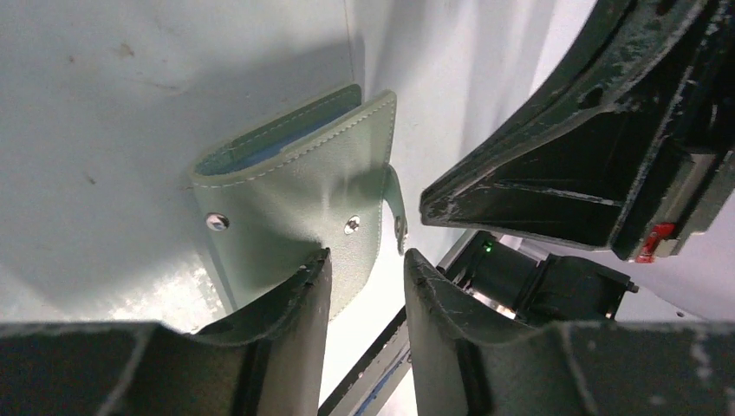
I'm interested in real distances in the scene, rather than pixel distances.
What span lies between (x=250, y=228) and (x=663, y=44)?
0.459 feet

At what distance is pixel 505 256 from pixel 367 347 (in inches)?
7.62

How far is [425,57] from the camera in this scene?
179 mm

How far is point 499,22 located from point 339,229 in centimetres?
17.3

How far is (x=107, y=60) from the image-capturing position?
0.078 metres

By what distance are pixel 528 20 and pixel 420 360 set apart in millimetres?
265

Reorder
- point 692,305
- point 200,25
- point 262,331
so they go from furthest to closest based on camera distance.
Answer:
point 692,305 → point 200,25 → point 262,331

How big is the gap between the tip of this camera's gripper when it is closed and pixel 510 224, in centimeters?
6.8

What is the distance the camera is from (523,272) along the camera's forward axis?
38.7 centimetres

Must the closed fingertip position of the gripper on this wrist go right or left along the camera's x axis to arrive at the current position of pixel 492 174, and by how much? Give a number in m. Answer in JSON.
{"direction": "right", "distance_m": 0.053}

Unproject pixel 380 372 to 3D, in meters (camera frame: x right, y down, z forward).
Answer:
(0.010, 0.150, 0.340)

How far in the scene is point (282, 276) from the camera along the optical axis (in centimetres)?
13.8

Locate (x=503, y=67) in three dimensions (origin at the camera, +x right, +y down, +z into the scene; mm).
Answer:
(96, -102, 269)

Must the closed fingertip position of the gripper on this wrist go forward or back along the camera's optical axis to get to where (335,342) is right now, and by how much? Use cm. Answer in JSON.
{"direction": "forward", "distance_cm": 8.9}

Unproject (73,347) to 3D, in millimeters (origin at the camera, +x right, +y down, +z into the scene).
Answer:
(-26, 12, 33)

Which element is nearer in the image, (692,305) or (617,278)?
(617,278)

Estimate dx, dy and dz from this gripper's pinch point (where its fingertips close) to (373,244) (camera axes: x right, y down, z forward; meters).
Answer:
(0.003, -0.001, 0.041)

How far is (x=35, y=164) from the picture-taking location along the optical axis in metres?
0.076

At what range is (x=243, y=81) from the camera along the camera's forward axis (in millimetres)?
106

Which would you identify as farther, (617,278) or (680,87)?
(617,278)

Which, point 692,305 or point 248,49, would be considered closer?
point 248,49

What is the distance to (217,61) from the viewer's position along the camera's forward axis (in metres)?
0.098

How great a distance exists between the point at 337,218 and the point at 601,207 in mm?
111

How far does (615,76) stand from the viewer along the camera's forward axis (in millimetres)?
126

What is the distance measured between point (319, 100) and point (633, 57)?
0.107 meters

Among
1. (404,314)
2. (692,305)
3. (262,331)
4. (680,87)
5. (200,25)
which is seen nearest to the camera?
(262,331)

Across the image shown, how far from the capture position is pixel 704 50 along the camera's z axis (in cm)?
11.5
